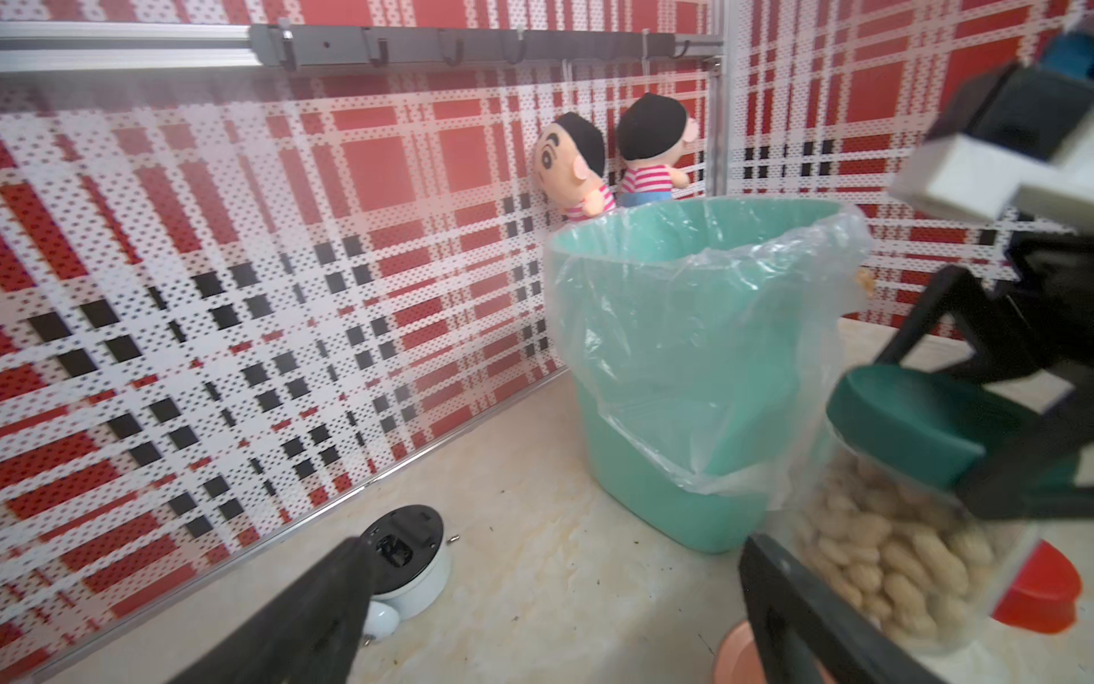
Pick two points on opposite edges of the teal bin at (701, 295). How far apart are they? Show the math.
Physical size ≈ 33.3 cm
Edge pixels: (707, 198), (707, 552)
Apparent size = 552 − 198 = 354 px
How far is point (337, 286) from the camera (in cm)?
46.5
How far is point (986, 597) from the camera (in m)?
0.17
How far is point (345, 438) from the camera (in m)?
0.52
